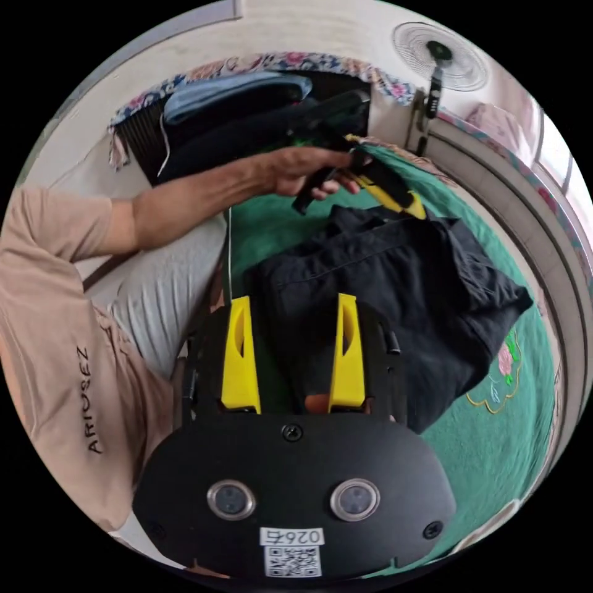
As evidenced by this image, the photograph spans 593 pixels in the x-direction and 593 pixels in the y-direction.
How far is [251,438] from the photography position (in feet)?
0.14

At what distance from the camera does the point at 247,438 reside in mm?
43

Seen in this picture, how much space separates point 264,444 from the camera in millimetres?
42

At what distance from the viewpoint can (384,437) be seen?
0.04 metres

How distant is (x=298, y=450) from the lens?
0.04m

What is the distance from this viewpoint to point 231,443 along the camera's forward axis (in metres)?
0.04
